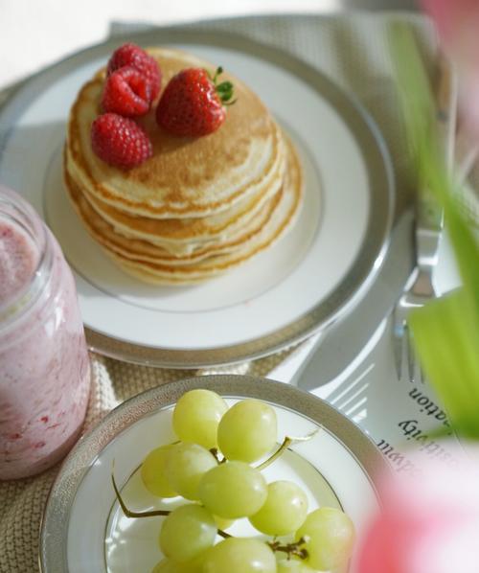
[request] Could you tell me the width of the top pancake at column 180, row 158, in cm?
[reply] 9.7 cm
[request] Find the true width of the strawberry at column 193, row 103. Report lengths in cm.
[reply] 3.1 cm
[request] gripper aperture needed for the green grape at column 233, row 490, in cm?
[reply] 2.0 cm
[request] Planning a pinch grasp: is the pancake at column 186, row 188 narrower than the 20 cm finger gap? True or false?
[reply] True
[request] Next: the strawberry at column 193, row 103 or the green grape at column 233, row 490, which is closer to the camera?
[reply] The green grape
